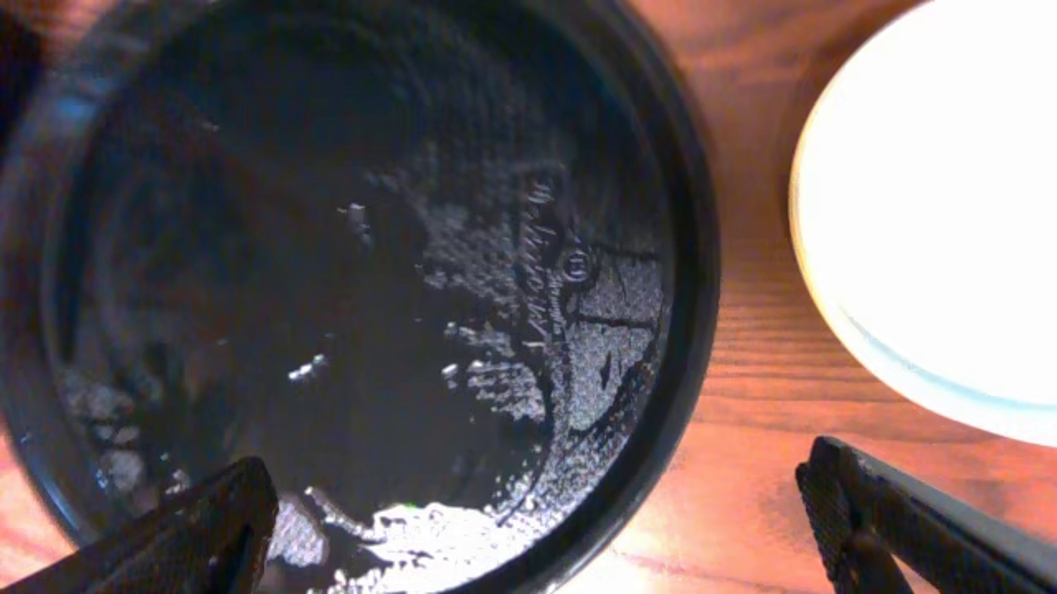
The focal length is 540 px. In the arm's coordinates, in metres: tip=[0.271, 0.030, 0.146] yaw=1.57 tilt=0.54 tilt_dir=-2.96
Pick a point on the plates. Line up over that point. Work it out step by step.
Plates: at (942, 182)
Where the gripper would land: (562, 404)
Offset right in the picture: about 0.168 m
Offset up in the picture: about 0.099 m
Picture right, in the arm's axes = (cos(yaw), sin(yaw)) = (cos(1.57), sin(1.57)) = (0.001, 1.000)
Picture up, in the arm's axes = (-sin(yaw), cos(yaw)) = (-1.000, 0.001)
Move = offset right * picture right + offset up * picture up = 0.168 * (0.001, 1.000) + 0.099 * (-1.000, 0.001) = (-0.099, 0.168) m
New position = tip + move = (0.271, 0.030) + (-0.099, 0.168) = (0.172, 0.198) m
Distance to move = sqrt((-0.099)^2 + 0.168^2) = 0.195 m
Lined up already (within 0.02 m)? 0.195 >= 0.02, so no
